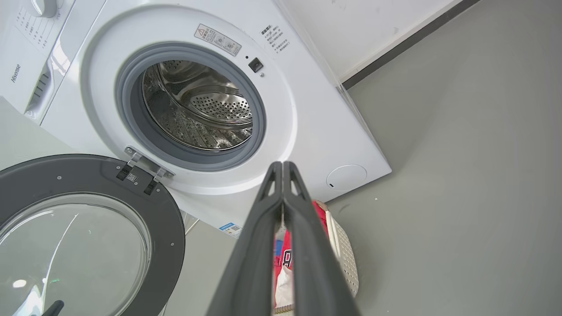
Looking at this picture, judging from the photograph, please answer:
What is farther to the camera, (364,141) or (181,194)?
(181,194)

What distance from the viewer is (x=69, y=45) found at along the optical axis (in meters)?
0.399

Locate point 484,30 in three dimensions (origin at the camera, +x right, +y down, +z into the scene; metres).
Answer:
(0.716, -0.427, 0.713)

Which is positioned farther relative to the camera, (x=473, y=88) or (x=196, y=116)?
(x=196, y=116)

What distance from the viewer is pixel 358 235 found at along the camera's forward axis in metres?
0.594

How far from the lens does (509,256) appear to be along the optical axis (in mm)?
372

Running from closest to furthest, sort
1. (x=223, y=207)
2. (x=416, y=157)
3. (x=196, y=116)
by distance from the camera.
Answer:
1. (x=416, y=157)
2. (x=223, y=207)
3. (x=196, y=116)

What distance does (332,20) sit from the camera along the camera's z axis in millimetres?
876

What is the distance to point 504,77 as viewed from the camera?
573mm

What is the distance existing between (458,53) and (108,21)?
1008 mm

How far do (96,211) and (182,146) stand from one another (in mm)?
260

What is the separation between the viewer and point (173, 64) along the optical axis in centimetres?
78.7

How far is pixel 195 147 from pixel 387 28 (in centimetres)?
90.1

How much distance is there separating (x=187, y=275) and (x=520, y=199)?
120.3 centimetres

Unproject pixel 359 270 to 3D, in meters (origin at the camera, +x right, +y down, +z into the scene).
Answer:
(0.202, 0.292, 0.534)

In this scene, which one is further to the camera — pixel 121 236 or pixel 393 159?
pixel 393 159

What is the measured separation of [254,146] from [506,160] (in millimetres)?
583

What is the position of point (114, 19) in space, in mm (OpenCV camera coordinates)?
(-293, -239, 373)

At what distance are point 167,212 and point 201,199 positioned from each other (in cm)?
11.1

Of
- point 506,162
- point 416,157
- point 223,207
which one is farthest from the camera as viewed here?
point 223,207

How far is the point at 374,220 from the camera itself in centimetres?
58.8

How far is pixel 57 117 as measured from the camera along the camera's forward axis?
500mm

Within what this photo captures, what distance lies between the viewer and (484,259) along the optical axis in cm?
39.2
